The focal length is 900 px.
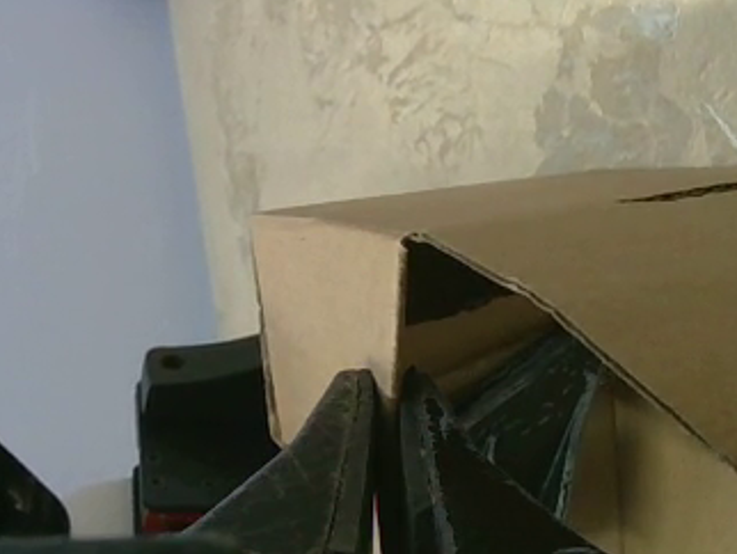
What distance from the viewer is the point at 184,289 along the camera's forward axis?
0.761 m

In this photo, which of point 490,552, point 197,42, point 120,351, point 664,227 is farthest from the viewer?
point 120,351

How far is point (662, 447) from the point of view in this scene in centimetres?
24.3

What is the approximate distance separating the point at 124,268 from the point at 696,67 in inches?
23.68

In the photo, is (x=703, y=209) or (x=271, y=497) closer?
(x=271, y=497)

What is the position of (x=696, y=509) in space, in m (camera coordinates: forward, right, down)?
(0.233, 0.087, 0.061)

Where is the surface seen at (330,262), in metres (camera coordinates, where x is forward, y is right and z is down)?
(0.160, -0.007, -0.003)

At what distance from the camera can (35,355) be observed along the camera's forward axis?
2.361ft

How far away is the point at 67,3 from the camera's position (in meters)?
0.727

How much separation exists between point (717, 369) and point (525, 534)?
1.08 inches

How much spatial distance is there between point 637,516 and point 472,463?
17.4cm

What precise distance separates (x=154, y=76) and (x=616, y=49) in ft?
1.895

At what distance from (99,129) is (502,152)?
51.6 cm

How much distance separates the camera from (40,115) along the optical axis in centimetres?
72.0

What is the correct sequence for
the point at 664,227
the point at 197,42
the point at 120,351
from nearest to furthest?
the point at 664,227 → the point at 197,42 → the point at 120,351

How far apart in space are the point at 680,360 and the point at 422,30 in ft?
0.868

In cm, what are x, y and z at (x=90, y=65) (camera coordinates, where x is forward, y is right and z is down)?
(73.4, -22.4, -17.1)

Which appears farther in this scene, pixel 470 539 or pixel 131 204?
pixel 131 204

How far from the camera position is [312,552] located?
0.250 feet

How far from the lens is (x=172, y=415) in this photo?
0.907ft

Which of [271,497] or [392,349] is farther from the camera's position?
[392,349]

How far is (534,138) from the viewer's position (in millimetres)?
280

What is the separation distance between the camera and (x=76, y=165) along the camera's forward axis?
73.0 cm
